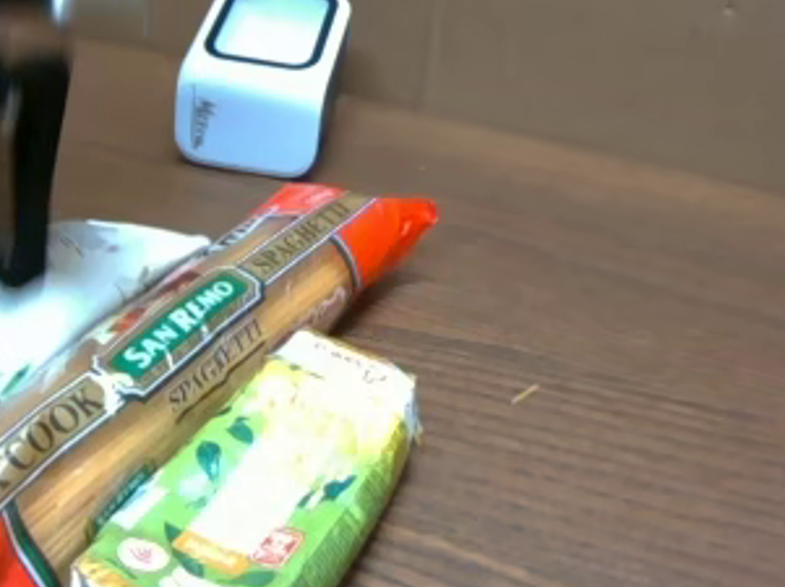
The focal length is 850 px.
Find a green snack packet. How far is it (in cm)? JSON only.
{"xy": [204, 577], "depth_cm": 24.1}
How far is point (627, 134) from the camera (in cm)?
59.7
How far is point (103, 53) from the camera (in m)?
0.668
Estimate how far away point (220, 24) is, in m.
0.533
